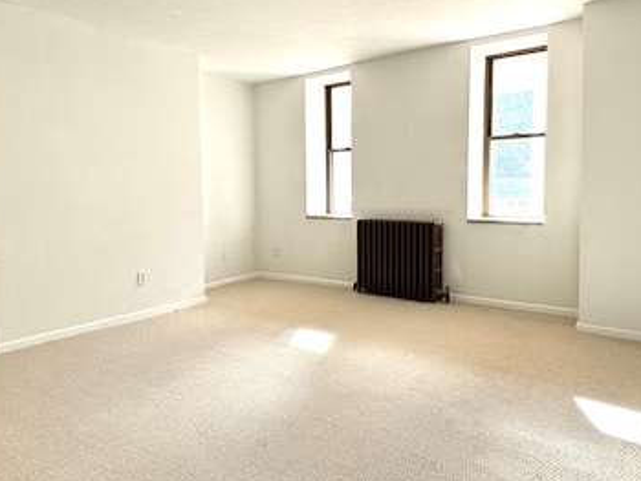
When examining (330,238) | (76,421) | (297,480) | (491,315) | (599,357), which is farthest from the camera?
(330,238)

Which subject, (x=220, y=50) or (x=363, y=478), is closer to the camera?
(x=363, y=478)

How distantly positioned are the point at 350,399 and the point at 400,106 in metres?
3.35

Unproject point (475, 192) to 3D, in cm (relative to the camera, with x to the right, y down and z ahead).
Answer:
(150, -48, 488)

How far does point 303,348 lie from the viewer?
3.59 m

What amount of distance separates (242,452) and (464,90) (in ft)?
12.7

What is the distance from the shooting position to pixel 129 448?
2.21 metres

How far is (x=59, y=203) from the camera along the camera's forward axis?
379 cm

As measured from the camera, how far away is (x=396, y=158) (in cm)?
521

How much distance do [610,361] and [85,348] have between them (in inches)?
144

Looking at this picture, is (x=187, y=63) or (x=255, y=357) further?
(x=187, y=63)

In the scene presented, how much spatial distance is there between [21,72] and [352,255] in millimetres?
3690

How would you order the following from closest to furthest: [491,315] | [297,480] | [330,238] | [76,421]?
[297,480] → [76,421] → [491,315] → [330,238]

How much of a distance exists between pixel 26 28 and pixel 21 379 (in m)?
2.51

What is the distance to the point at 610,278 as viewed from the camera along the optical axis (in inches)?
150

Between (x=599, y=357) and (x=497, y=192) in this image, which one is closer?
(x=599, y=357)

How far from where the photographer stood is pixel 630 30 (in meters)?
3.56

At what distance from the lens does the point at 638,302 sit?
3709 millimetres

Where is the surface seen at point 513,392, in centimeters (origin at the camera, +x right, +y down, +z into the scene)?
(107, 85, 283)

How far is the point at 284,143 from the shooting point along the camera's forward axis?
6.08m

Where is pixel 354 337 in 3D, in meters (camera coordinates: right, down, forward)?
(0.25, 0.75, 3.85)

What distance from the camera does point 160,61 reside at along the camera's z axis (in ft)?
14.5

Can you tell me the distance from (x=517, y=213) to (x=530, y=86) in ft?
3.85
